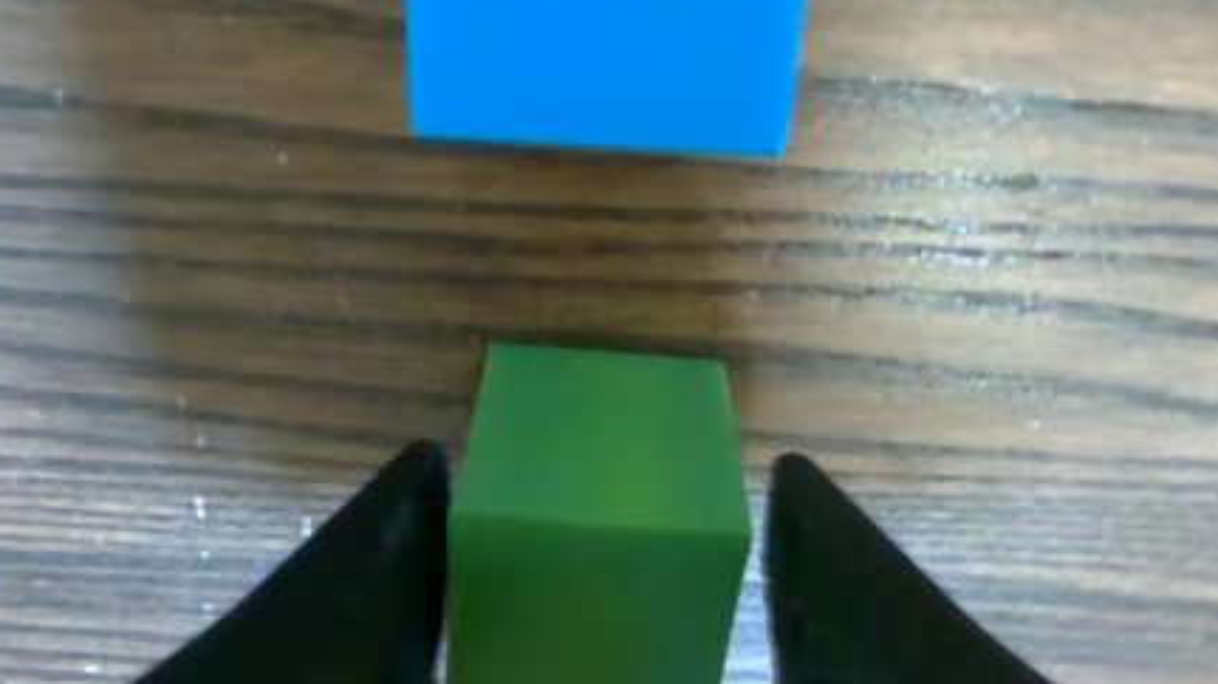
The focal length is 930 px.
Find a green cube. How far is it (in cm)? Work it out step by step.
Position in the image: (603, 538)
Endpoints: (450, 525), (750, 525)
Span in pixels = 750 - 450 = 300 px
Actual span ≈ 2.5 cm
Depth = focal length × actual span / span in pixels = 930 × 2.5 / 300 = 7.8 cm
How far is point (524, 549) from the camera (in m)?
0.078
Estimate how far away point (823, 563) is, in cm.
7.3
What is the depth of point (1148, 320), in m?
0.099
